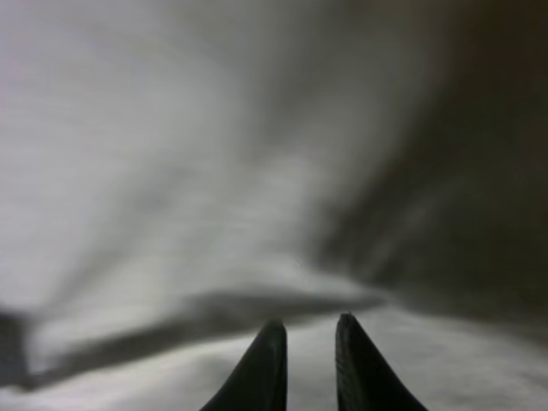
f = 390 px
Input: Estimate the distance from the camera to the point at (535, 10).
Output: 72 millimeters
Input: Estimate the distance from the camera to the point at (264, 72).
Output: 110 millimeters
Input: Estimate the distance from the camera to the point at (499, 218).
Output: 89 millimeters
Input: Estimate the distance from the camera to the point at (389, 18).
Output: 87 millimeters
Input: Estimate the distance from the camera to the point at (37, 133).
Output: 180 millimeters
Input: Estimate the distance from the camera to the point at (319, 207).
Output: 116 millimeters
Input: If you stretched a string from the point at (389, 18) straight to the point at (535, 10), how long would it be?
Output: 30 millimeters
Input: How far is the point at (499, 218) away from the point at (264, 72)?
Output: 73 millimeters
